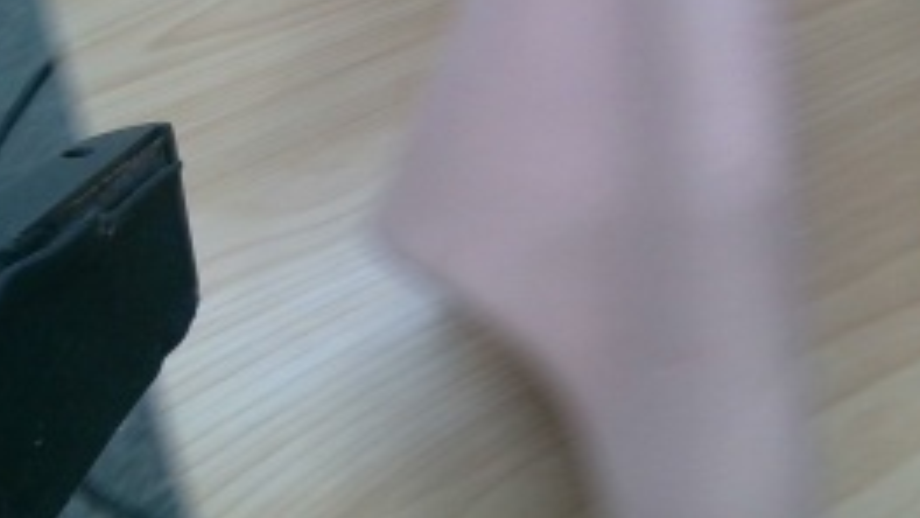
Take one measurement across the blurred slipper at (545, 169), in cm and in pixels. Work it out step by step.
Real size ≈ 11.3 cm
Endpoints: (393, 179), (788, 154)
Apparent size = √((788 - 393)² + (179 - 154)²) = 396 px
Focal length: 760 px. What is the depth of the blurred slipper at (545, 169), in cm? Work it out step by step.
Distance = focal length × real size / apparent size = 760 × 11.3 / 396 = 21.7 cm
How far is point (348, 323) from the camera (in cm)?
20.5
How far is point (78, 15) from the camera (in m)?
0.244
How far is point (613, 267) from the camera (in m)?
0.208
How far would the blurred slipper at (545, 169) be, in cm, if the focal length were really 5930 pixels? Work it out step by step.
Distance = focal length × real size / apparent size = 5930 × 11.3 / 396 = 169.2 cm
